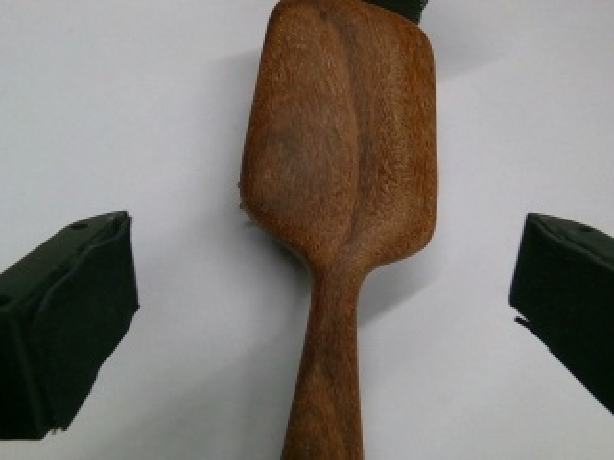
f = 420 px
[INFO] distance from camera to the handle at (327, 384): 13.6 centimeters.
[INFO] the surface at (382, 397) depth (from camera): 16.5 centimeters.
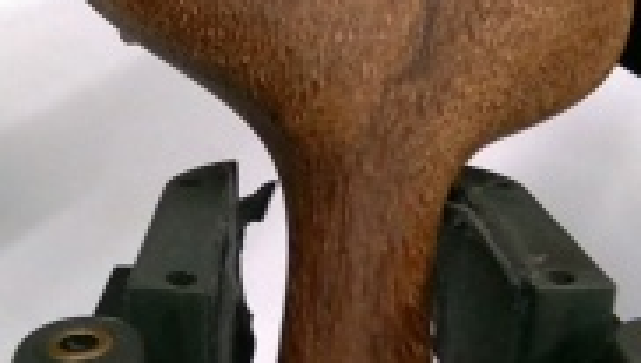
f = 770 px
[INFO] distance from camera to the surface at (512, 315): 7.8 centimeters.
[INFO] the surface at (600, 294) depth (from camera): 7.8 centimeters.
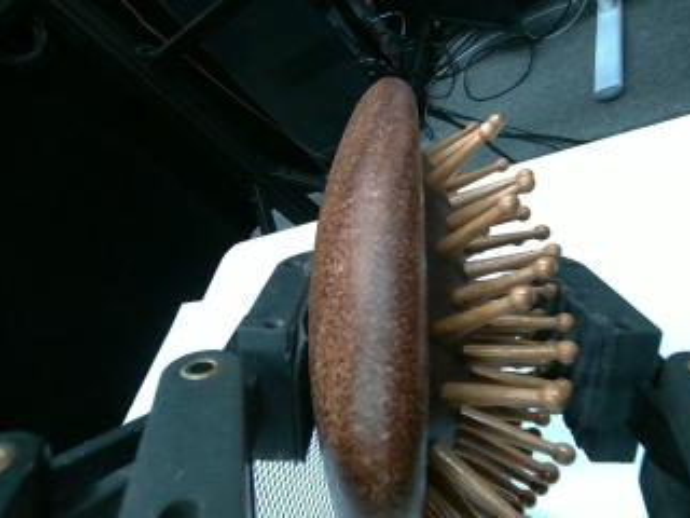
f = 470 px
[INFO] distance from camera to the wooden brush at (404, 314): 6.3 centimeters.
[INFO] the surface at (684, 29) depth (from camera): 113.7 centimeters.
